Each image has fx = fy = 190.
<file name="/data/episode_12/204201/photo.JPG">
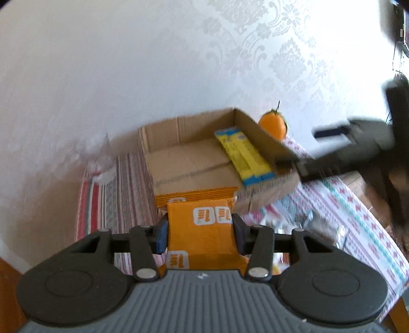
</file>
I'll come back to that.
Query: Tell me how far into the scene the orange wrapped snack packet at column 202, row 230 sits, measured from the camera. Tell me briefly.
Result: Roughly 12.1 cm.
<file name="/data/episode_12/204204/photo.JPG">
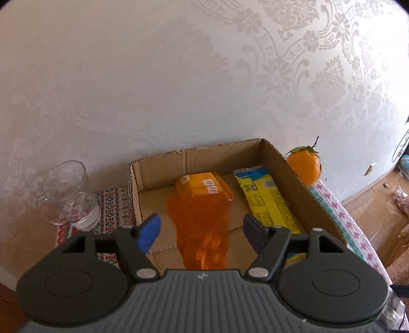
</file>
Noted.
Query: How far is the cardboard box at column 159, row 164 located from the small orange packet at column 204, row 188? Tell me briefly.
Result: Close to 8.2 cm.
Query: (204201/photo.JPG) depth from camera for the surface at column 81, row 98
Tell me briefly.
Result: I'd estimate 32.6 cm.
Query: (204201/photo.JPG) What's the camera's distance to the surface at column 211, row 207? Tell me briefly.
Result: I'd estimate 13.7 cm.
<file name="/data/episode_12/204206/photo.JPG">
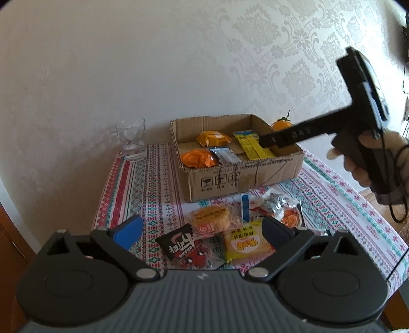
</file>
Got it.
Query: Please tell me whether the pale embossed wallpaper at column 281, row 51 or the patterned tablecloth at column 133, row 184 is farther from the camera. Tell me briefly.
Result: The pale embossed wallpaper is the more distant one.
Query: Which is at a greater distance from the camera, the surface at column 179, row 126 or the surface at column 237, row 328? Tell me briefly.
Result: The surface at column 179, row 126 is the more distant one.
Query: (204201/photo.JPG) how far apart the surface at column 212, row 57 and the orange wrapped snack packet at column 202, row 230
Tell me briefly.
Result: Looks like 40.0 cm.
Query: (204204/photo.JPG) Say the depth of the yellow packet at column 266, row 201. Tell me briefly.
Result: Roughly 29.1 cm.
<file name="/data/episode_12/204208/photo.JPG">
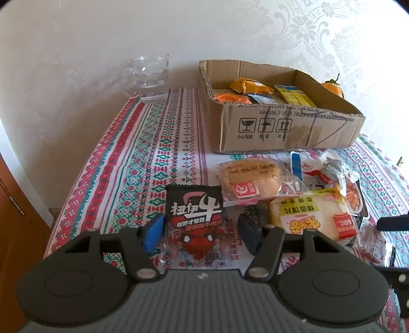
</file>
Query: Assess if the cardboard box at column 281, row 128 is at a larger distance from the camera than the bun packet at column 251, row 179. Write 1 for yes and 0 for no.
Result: 1
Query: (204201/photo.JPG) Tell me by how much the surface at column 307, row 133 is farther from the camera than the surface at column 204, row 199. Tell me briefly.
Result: by 52.9 cm
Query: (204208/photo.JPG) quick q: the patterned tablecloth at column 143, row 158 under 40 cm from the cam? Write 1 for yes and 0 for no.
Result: 1
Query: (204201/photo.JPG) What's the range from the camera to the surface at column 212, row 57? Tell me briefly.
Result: I'd estimate 38.2 cm.
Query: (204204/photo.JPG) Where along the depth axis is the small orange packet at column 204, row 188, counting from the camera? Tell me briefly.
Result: Its depth is about 29.2 cm.
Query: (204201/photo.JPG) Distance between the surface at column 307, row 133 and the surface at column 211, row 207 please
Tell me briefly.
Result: ~69.7 cm
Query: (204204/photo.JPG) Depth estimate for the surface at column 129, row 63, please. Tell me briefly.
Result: 21.1 cm.
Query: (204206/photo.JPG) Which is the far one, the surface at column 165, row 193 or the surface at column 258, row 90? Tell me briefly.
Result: That's the surface at column 258, row 90.
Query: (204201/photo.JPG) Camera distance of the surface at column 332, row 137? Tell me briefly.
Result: Its depth is about 23.7 cm.
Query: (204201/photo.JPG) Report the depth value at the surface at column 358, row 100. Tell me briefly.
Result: Around 69.3 cm.
